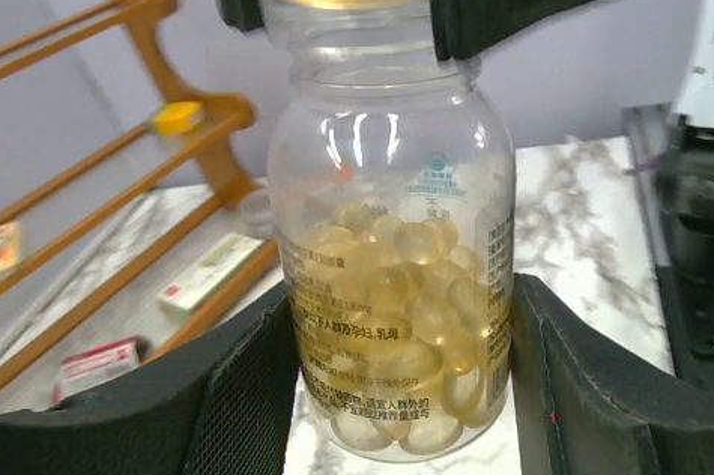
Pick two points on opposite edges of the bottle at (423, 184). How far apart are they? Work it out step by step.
Actual size ≈ 4.7 cm
Edges: (271, 197), (514, 177)
Apparent size = √((514 - 271)² + (197 - 177)²) = 244 px
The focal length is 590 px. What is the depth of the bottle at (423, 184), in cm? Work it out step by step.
Depth = focal length × actual size / apparent size = 590 × 4.7 / 244 = 11.4 cm
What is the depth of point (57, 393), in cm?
54.8
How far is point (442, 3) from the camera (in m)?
0.085
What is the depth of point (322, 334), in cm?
12.1
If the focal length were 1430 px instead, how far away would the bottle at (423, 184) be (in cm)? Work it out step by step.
Depth = focal length × actual size / apparent size = 1430 × 4.7 / 244 = 27.5 cm
